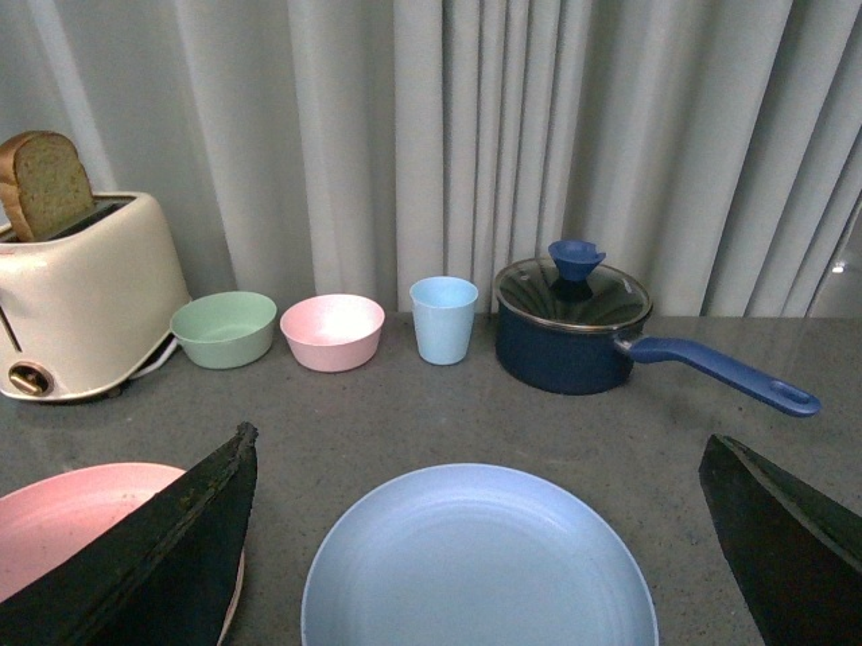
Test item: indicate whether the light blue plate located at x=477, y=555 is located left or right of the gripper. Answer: right
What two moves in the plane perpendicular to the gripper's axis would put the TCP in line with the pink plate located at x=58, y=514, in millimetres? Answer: 290mm to the left, 251mm down
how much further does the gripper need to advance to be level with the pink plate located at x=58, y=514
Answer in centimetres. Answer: roughly 19.9cm
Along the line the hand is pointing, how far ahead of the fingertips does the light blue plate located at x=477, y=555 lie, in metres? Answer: roughly 0.181m
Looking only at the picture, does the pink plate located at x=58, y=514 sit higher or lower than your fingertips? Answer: lower
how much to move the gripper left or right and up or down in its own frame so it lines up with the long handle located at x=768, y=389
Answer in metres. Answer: 0.259m to the right, 0.183m down
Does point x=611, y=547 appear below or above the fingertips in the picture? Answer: below
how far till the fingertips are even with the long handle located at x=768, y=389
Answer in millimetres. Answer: roughly 267mm
